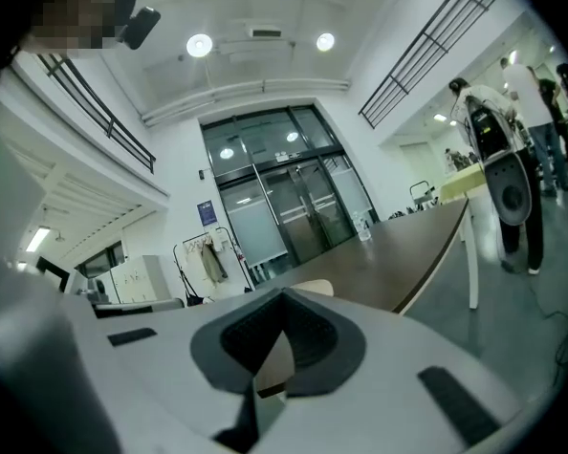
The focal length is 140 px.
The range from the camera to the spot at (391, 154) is 342 cm.
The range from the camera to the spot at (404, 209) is 317 cm.
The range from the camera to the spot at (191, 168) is 261 cm.
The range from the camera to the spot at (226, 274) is 234 cm.
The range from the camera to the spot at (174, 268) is 231 cm.
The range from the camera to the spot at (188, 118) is 273 cm.
